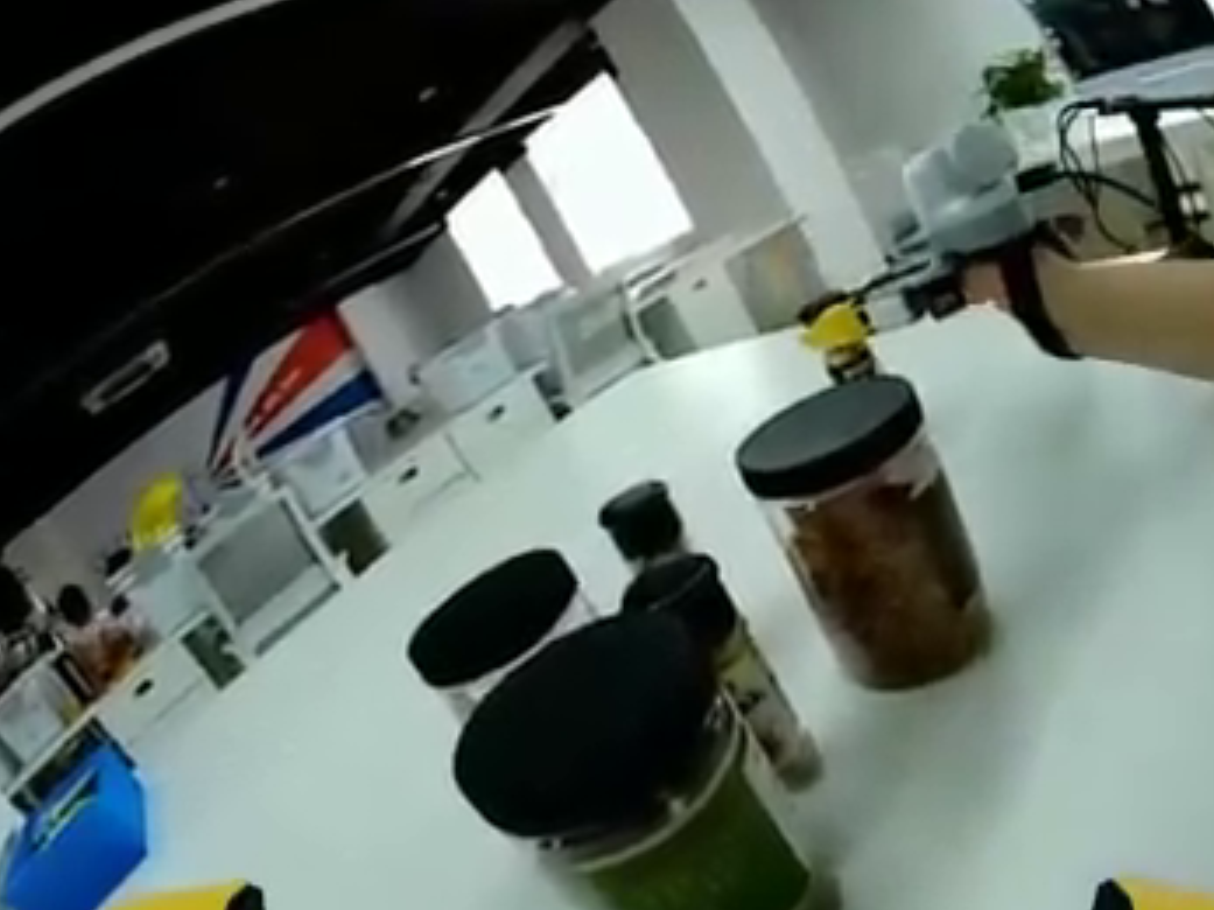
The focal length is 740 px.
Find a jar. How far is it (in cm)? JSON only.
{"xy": [848, 477], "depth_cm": 28.3}
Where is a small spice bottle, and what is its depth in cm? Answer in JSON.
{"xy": [687, 589], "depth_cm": 27.4}
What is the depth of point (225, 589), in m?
2.075
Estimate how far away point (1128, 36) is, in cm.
66.3
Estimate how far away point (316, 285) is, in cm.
551.7
